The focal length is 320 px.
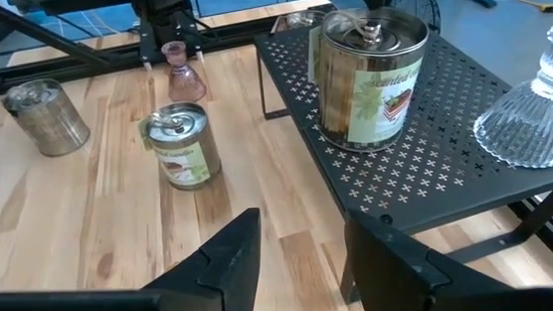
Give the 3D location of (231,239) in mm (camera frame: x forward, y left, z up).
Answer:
(79, 11, -21)

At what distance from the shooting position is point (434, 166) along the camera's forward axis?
25.4cm

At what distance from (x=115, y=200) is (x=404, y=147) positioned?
1.181 feet

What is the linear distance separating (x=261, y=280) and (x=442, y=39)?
352 mm

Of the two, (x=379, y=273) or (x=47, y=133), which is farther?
(x=47, y=133)

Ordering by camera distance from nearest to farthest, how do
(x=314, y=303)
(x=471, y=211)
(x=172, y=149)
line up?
(x=471, y=211), (x=314, y=303), (x=172, y=149)

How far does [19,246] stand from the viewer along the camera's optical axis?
1.254ft

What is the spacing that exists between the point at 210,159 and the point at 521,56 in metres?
2.47

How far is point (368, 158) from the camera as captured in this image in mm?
265

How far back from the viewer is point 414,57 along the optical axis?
21.8 centimetres

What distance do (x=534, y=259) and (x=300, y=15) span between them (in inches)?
19.11

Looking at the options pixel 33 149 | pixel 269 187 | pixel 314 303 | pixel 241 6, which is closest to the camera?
pixel 314 303

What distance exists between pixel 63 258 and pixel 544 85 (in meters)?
0.49

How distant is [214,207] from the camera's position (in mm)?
406

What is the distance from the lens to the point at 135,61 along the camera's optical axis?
2.124ft

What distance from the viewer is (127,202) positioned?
42.0cm

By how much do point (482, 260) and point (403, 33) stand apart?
0.850 feet

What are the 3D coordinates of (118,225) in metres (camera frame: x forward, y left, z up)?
(0.396, 0.196, -0.087)

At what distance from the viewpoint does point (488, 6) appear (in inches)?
102.84

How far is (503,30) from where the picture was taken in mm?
2341

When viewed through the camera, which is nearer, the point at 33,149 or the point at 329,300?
the point at 329,300

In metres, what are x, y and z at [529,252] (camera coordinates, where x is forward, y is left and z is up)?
(0.337, -0.270, -0.104)

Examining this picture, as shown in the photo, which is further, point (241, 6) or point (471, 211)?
point (241, 6)
